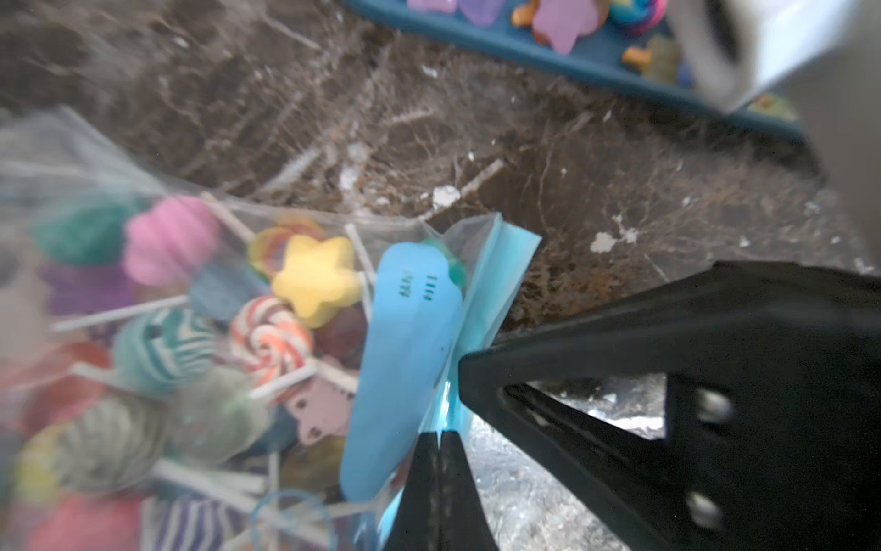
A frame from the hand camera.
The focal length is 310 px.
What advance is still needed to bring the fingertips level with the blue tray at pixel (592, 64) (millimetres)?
53 millimeters

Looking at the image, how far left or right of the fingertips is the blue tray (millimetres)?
right: 49 millimeters

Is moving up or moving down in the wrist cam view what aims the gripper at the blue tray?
up

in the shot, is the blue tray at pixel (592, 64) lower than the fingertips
no

